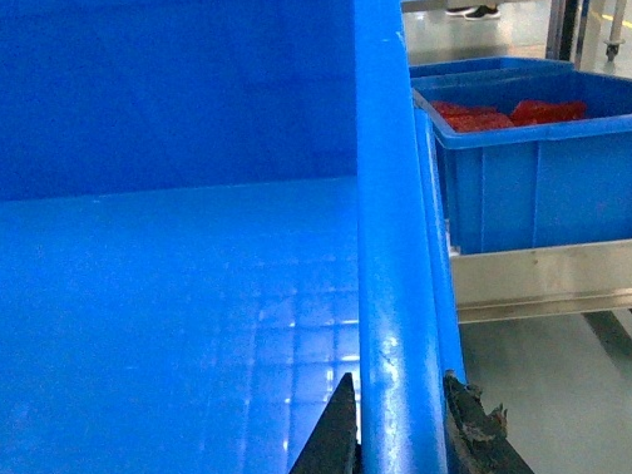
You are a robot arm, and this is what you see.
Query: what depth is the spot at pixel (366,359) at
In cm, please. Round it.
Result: 9cm.
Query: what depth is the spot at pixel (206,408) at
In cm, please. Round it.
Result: 25cm.
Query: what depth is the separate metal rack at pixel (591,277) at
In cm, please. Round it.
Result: 66cm.
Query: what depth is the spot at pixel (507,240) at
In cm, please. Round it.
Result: 65cm.
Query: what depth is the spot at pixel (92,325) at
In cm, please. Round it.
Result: 29cm.
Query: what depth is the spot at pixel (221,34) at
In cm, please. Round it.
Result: 24cm.
